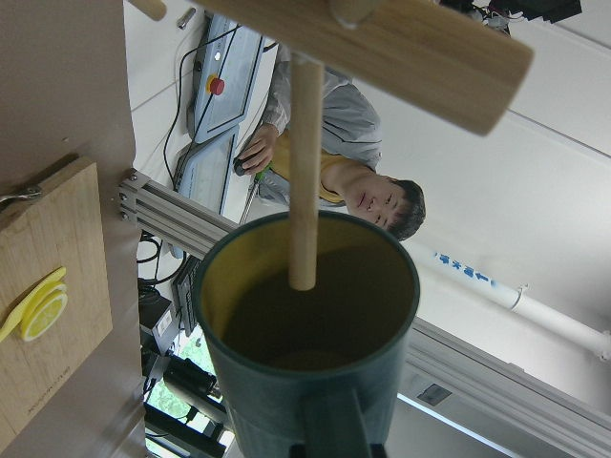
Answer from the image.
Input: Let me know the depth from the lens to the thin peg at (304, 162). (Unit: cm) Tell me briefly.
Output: 14.2 cm or so.
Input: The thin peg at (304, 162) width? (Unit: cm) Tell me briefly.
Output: Just about 1.0 cm.
